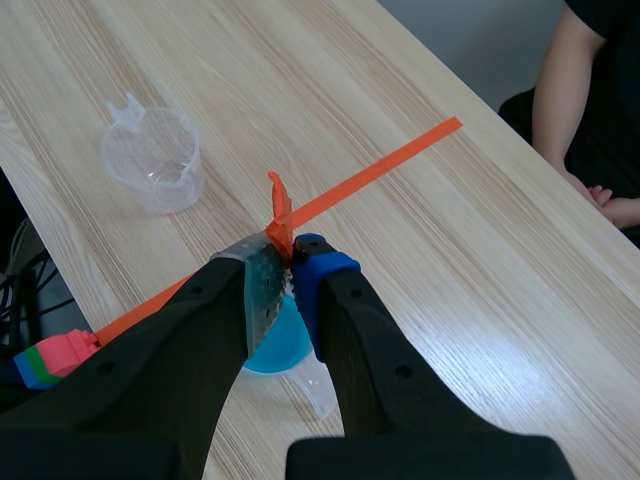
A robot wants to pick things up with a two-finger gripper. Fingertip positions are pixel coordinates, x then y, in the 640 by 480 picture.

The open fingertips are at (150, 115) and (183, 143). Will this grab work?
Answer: No

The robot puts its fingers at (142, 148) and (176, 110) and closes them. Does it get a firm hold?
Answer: Yes

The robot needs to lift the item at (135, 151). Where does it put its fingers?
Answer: [[181, 167], [215, 180]]

